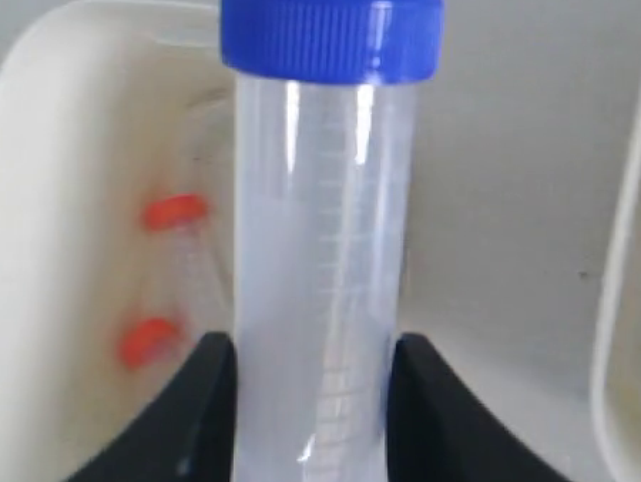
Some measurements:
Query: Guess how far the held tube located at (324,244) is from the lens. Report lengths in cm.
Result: 12.1 cm
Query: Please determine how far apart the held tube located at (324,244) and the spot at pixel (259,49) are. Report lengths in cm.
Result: 3.7 cm
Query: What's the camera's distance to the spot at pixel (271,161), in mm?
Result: 116 mm
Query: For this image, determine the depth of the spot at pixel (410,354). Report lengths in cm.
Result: 10.9 cm
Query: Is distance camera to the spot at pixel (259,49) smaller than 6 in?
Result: Yes
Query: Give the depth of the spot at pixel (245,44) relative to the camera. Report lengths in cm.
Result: 10.1 cm
